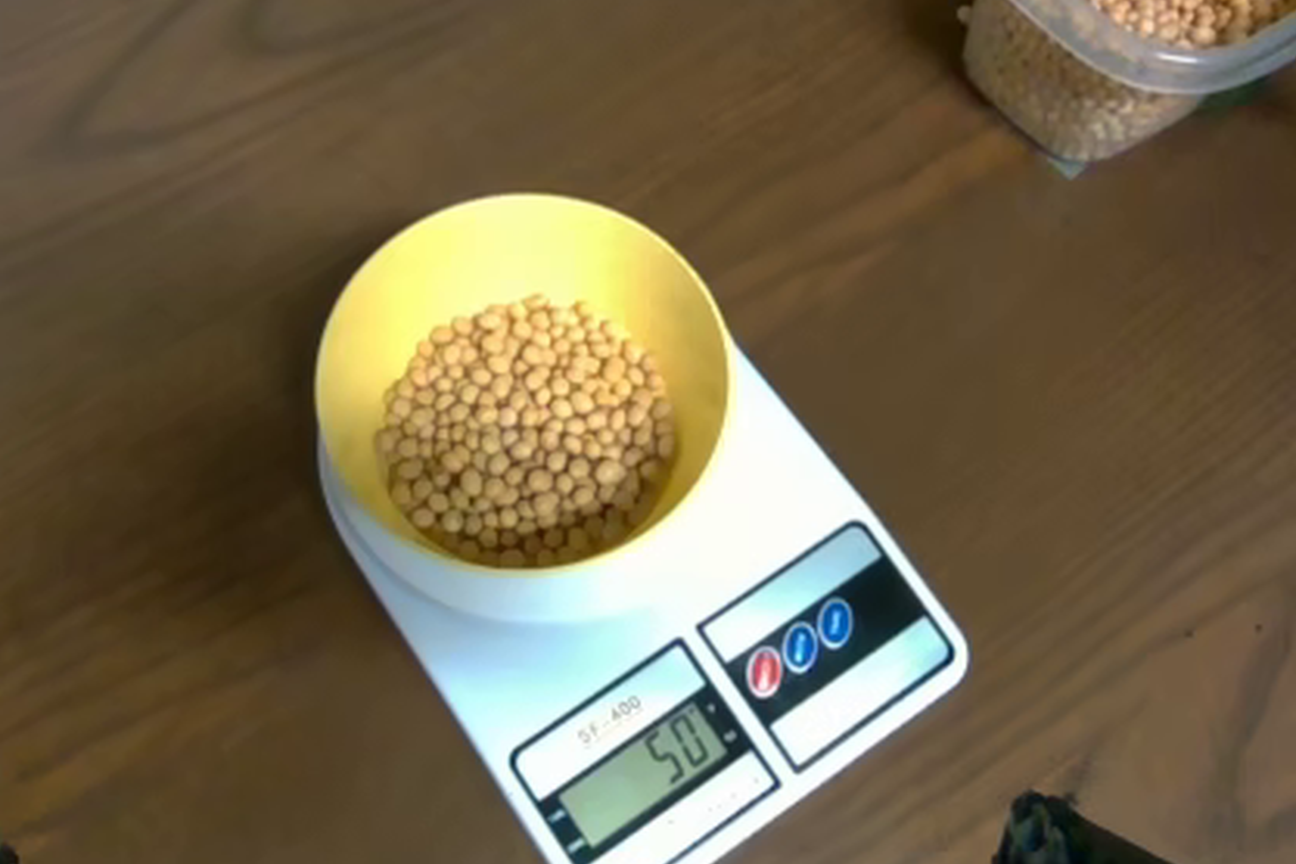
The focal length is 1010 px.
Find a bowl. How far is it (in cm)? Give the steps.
Pixel: (511, 247)
Edges: (470, 609), (567, 201)
Apparent size = sqrt((567 - 470)^2 + (609 - 201)^2) = 419 px
Physical size: about 12.8 cm
Distance from the camera = focal length * physical size / apparent size = 1010 * 12.8 / 419 = 30.9 cm
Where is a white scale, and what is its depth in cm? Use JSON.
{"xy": [663, 719], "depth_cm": 32.0}
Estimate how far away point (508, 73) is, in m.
0.430
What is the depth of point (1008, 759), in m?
0.332
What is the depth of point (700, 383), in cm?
30.4
